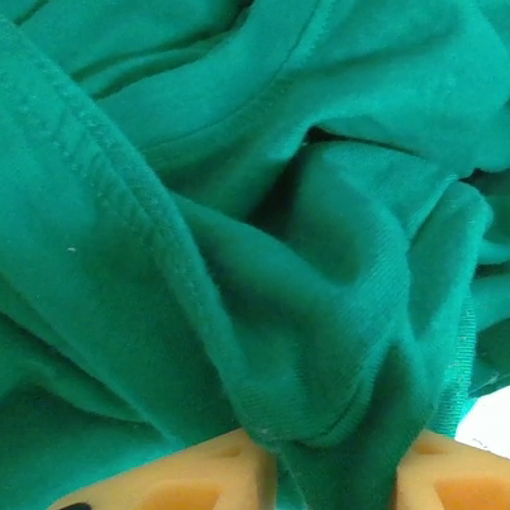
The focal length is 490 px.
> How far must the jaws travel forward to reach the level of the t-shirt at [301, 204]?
1.5 in
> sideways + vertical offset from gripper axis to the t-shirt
Left 0.2 in, up 1.4 in
